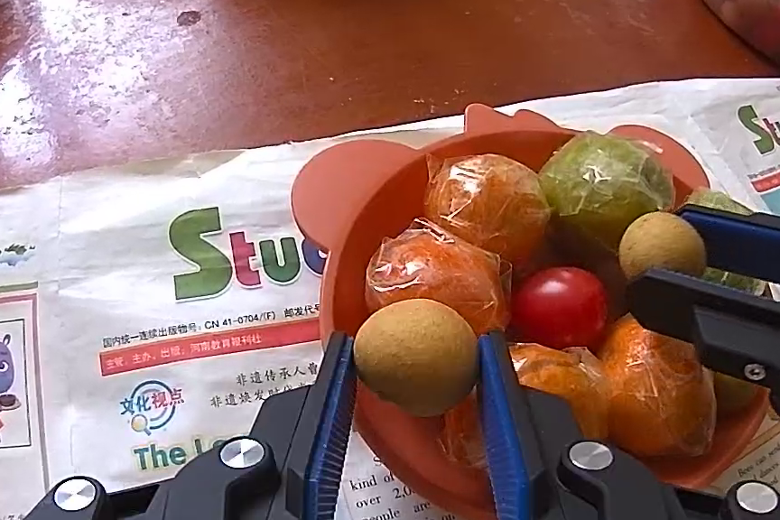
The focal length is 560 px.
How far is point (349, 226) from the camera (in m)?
0.156
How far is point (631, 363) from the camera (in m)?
0.137
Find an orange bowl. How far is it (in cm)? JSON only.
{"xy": [360, 190], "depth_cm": 16.6}
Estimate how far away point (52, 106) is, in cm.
19.8
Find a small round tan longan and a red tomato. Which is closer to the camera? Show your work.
Small round tan longan: pixel (415, 353), depth ~ 10.9 cm
Red tomato: pixel (561, 309), depth ~ 15.2 cm
Comparison: 10.9 < 15.2
Answer: small round tan longan
